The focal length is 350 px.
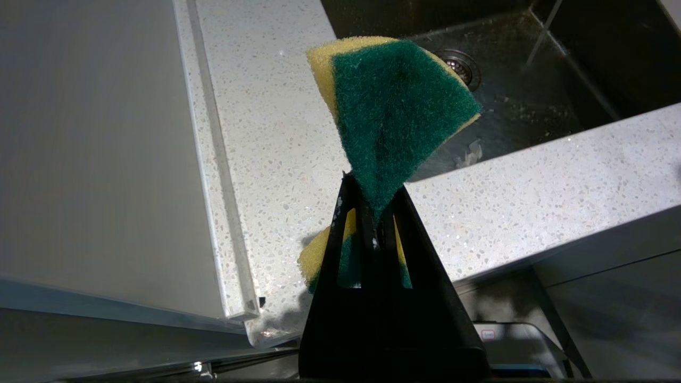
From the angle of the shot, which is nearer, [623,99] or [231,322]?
[231,322]

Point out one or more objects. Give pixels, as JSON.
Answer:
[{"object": "green-and-yellow sponge", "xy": [394, 106]}]

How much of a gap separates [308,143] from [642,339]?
81.7cm

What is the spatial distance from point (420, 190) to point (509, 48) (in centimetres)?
49.9

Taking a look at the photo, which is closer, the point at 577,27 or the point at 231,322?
the point at 231,322

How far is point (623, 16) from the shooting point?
0.51 metres

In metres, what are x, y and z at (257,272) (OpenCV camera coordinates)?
(-0.065, 0.059, 0.279)

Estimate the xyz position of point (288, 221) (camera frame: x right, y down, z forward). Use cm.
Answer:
(-4.3, 1.9, 29.4)

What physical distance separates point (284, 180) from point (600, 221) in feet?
0.90

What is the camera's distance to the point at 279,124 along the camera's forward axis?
0.33 meters

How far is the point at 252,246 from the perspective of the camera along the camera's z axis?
0.936 feet

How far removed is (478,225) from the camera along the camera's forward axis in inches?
11.64

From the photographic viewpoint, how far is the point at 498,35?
2.162 ft

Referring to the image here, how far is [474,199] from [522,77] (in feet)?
1.42

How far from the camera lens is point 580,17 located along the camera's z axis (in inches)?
23.03

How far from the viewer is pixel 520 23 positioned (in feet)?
2.19

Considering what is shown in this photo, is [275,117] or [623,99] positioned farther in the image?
[623,99]

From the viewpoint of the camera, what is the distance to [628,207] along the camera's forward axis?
0.30 m
